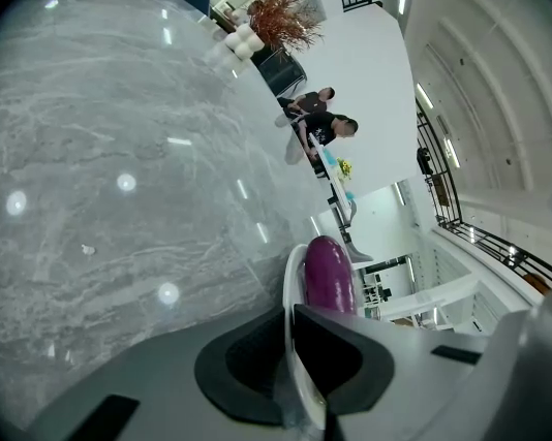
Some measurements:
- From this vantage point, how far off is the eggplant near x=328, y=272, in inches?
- Around 5.1 in.
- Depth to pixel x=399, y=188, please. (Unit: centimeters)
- Roughly 400.2 cm from the viewpoint.
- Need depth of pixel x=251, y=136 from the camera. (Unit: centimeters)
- Maybe 20.3 cm.
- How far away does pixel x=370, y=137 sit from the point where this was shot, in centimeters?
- Around 234.9 cm.
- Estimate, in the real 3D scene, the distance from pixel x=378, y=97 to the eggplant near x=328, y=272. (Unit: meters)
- I get 3.478 m.
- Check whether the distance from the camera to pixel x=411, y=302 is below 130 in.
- Yes.
